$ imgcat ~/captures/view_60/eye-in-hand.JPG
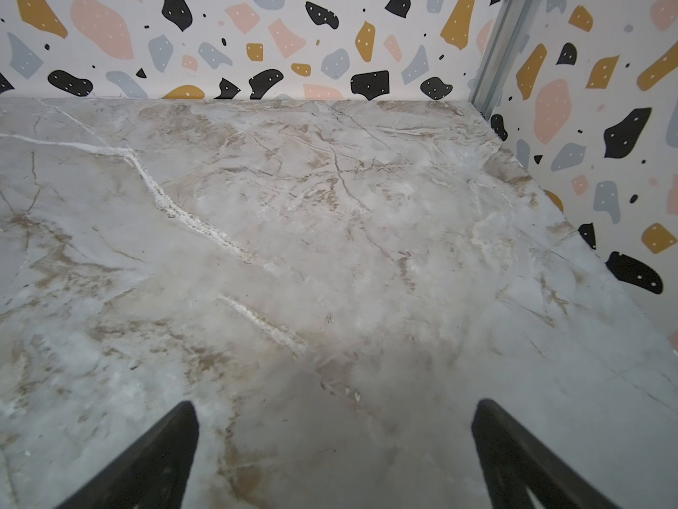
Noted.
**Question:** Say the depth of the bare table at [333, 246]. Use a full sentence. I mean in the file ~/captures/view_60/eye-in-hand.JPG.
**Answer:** The z-distance from the camera to the bare table at [333, 246] is 22cm.

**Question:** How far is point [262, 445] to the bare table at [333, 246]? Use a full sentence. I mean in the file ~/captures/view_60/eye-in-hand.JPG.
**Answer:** The segment joining point [262, 445] and the bare table at [333, 246] has a length of 13cm.

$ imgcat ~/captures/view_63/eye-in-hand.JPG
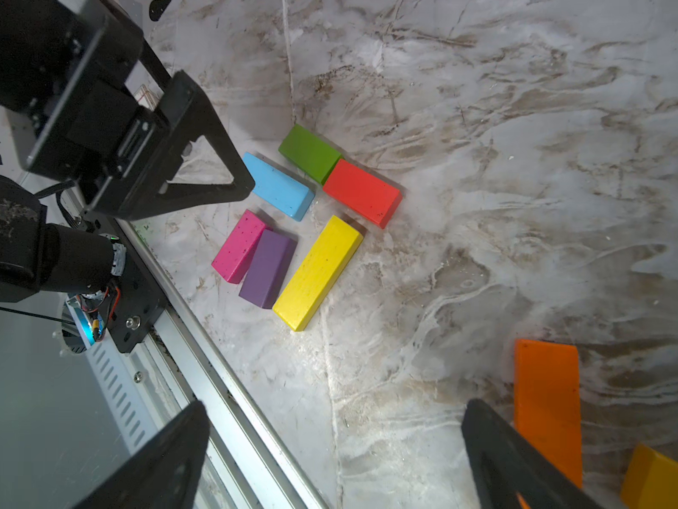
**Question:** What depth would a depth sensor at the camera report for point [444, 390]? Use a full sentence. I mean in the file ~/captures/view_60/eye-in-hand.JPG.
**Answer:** Seen from the camera, point [444, 390] lies at a depth of 16cm.

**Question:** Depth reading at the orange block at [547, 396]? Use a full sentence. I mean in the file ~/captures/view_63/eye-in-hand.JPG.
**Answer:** From the lens, the orange block at [547, 396] is about 16cm away.

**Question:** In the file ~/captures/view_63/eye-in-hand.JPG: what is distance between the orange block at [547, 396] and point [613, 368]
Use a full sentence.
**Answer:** The segment joining the orange block at [547, 396] and point [613, 368] has a length of 4cm.

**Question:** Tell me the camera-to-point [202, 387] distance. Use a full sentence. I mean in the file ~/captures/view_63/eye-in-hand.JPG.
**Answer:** From where the picture was taken, point [202, 387] is about 26cm away.

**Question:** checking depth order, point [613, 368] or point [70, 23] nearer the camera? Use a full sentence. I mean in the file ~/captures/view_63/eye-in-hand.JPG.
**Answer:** Checking point [613, 368] against point [70, 23], the one with less depth is point [70, 23].

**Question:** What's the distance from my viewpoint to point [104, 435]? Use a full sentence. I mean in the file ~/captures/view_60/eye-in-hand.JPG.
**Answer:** Looking through the camera, point [104, 435] is about 14cm away.

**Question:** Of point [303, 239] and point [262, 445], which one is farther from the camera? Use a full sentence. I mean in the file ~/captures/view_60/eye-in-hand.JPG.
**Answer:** When point [262, 445] and point [303, 239] are compared by camera distance, the farther is point [303, 239].

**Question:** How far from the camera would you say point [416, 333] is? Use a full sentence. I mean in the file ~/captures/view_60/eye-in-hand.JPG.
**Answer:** Point [416, 333] lies at roughly 18cm from the camera.

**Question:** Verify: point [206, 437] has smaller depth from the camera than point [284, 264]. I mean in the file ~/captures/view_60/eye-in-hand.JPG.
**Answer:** yep

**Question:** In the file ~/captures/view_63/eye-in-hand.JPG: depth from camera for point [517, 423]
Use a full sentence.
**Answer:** Point [517, 423] lies at roughly 17cm from the camera.

